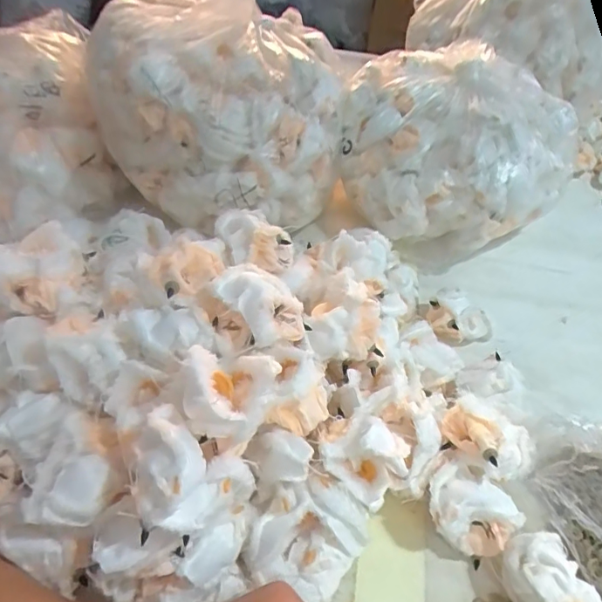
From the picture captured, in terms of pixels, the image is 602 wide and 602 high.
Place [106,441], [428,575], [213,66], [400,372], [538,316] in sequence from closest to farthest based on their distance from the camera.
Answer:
[106,441], [428,575], [400,372], [213,66], [538,316]

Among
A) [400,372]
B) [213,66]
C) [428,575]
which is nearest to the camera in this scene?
[428,575]

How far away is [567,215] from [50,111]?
23.08 inches

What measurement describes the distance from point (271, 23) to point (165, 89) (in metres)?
0.178

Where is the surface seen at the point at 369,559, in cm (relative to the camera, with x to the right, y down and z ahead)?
(4.4, 16.8, 32.1)

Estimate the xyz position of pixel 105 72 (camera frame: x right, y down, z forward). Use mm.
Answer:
(-179, -209, 454)

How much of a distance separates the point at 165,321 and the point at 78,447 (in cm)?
8.6

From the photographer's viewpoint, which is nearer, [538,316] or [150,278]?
[150,278]

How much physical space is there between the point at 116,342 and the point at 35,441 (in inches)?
2.86

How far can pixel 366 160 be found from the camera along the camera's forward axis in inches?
20.73

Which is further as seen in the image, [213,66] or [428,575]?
[213,66]

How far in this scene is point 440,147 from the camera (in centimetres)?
49.4

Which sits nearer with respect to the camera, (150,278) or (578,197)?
(150,278)

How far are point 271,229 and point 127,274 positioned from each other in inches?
5.14

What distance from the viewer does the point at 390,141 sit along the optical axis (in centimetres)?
51.4

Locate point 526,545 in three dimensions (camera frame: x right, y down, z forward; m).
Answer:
(0.136, 0.148, 0.299)

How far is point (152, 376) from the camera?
0.966 ft

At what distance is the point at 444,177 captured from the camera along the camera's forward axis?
18.85 inches

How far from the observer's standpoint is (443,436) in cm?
33.5

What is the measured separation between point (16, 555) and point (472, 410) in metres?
0.286

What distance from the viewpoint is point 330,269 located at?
385 mm

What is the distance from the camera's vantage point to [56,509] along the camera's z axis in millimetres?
265

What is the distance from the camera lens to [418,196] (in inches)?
19.17
